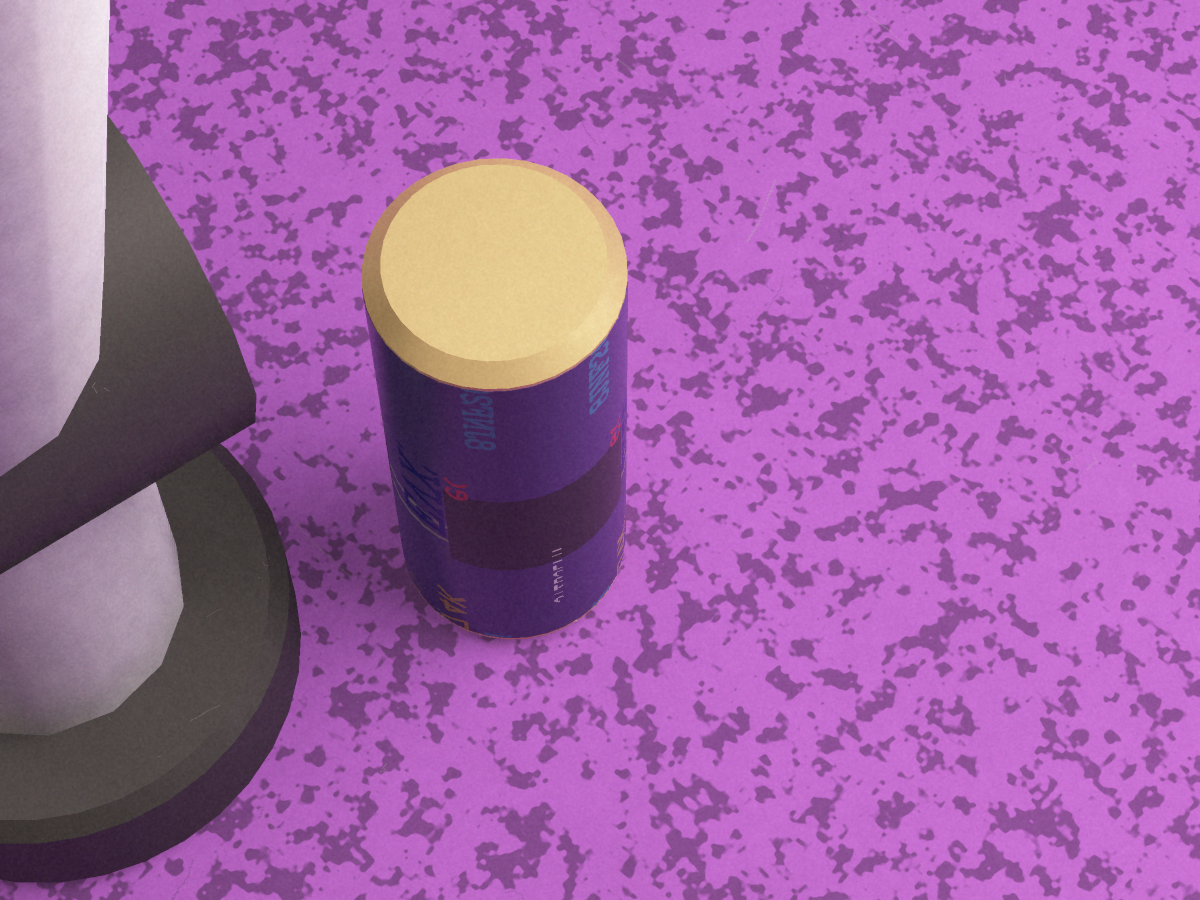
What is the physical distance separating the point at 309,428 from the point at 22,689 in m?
0.123

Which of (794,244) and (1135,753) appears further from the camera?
(794,244)

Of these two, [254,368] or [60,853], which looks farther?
[254,368]

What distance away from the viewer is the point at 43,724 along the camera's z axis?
62.9 cm

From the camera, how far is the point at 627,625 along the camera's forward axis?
0.684 metres

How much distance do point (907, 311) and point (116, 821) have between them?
234mm

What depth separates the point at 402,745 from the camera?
26.42 inches

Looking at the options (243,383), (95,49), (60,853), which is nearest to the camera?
(95,49)

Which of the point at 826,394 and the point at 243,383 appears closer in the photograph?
the point at 243,383

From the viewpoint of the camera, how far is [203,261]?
729 millimetres

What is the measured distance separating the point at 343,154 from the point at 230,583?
141 millimetres

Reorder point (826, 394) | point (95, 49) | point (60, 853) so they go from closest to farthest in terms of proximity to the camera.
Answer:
point (95, 49)
point (60, 853)
point (826, 394)

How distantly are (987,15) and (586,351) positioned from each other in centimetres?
23.9

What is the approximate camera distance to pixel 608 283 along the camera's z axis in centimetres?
57.2

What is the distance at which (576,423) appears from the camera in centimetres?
59.1

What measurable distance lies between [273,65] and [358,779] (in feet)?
0.652

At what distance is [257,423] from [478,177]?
0.147 meters

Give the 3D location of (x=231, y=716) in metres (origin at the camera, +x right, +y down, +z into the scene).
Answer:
(-0.081, 0.059, 0.638)

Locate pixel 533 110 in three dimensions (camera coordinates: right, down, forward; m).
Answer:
(-0.017, -0.088, 0.749)

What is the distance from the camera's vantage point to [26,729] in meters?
0.633

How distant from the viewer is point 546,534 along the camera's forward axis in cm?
63.0

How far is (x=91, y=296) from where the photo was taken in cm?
46.4

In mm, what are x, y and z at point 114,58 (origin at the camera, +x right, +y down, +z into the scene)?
(-127, -102, 756)
